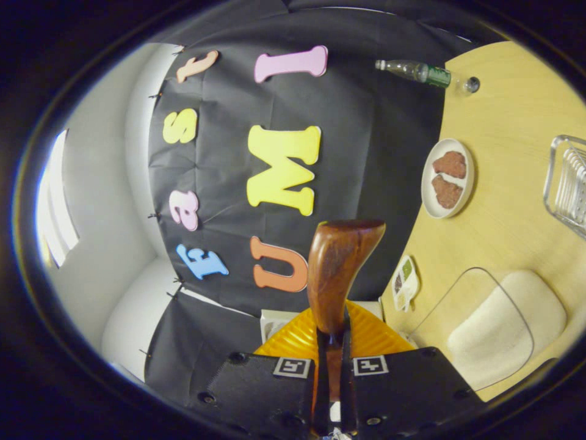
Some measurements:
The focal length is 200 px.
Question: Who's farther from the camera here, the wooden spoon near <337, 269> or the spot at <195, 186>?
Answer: The spot at <195, 186>

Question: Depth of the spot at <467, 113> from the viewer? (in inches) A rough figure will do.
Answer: Approximately 10 inches

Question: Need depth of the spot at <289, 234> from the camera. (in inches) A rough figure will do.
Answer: Approximately 32 inches

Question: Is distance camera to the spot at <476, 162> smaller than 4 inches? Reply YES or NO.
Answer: NO

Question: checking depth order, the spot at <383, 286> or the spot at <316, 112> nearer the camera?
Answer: The spot at <316, 112>

